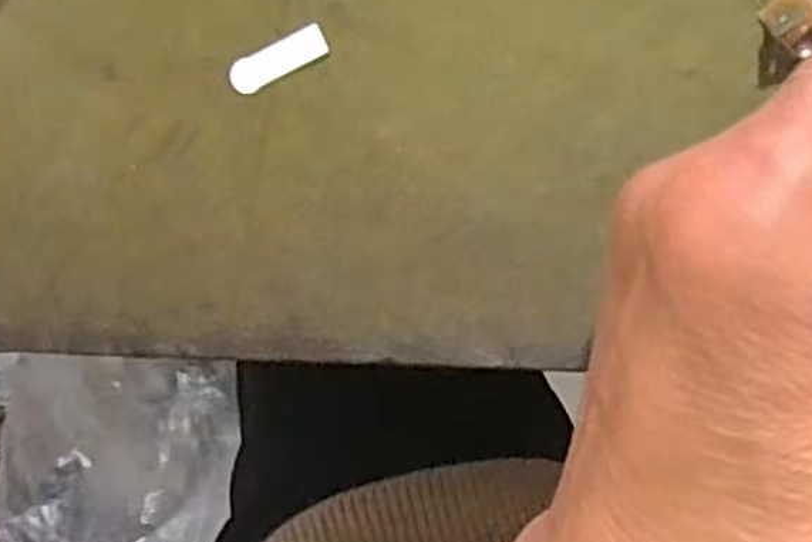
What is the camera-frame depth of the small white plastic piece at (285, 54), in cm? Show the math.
Edge pixels: (229, 83), (324, 36)
Physical size across the line of sight ≈ 2.4 cm
Apparent size = √((324 - 229)² + (83 - 36)²) = 106 px
Focal length ≈ 880 px
Distance = focal length × physical size / apparent size = 880 × 2.4 / 106 = 19.9 cm
